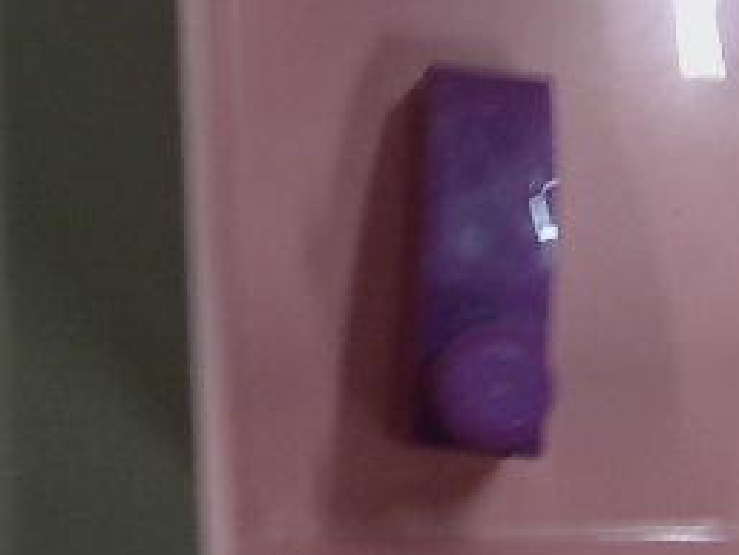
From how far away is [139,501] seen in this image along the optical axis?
0.33m

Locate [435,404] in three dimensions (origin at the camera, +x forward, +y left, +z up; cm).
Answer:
(31.7, -1.6, -3.0)

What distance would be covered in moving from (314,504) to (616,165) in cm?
11.6

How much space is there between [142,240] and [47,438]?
2.13 inches

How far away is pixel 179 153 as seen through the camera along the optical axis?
33.6cm

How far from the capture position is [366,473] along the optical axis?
33.2cm

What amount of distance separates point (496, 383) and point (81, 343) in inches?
4.01

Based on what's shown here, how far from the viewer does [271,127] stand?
33.9cm

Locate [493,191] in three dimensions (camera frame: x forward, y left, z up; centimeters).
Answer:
(32.5, -3.0, 2.1)

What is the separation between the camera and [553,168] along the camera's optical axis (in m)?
0.33

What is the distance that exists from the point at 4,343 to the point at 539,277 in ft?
0.43

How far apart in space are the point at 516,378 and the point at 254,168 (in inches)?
3.35

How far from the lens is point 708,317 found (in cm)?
34.6

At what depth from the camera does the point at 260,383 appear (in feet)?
1.09

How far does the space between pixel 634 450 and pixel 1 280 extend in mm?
164

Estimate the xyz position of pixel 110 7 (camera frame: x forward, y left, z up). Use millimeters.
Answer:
(339, 66, 69)

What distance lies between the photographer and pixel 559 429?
13.33 inches

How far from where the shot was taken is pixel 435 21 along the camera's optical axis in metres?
0.35
